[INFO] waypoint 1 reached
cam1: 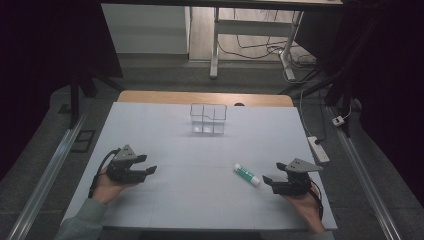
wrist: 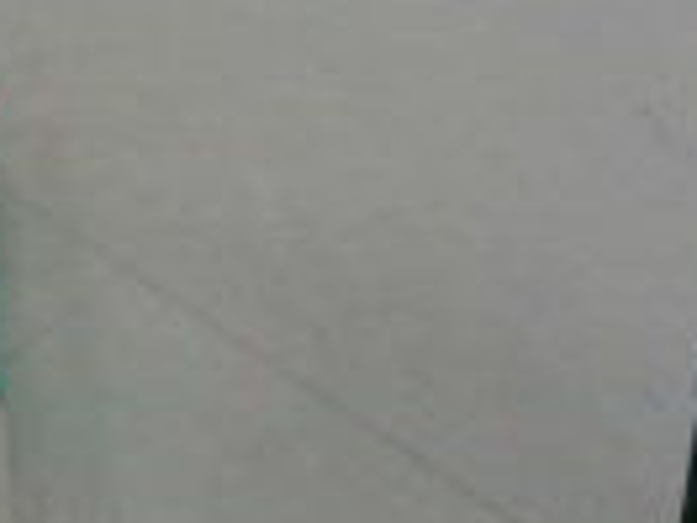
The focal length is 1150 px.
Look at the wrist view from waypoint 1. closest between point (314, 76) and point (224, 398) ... point (224, 398)
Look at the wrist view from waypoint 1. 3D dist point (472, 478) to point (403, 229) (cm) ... 4.7
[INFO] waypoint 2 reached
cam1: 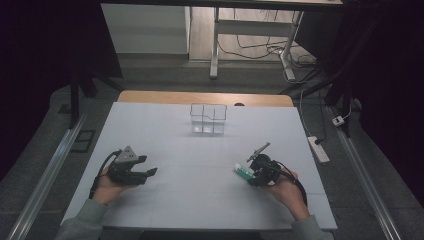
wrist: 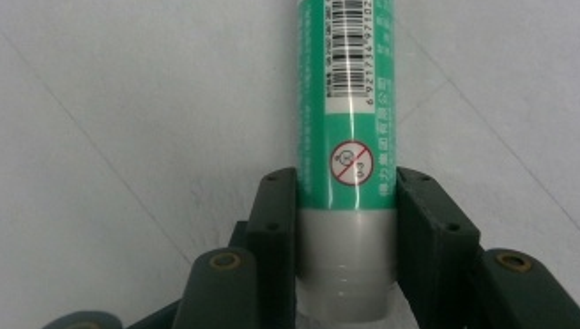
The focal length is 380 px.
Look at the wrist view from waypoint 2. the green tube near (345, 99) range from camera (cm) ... 7.9
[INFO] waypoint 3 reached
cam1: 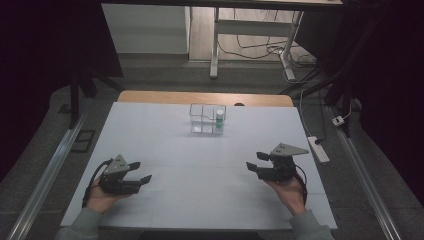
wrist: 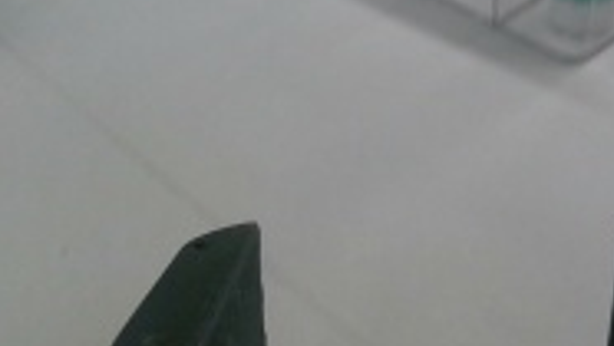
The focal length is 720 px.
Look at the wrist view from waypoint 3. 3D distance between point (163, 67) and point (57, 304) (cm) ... 12.6
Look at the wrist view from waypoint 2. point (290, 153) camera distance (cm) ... 11.1
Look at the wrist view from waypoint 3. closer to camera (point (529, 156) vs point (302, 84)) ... point (529, 156)
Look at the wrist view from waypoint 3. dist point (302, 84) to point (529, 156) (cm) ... 9.9
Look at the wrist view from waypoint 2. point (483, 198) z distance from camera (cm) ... 10.6
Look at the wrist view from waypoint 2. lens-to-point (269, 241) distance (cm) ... 6.9
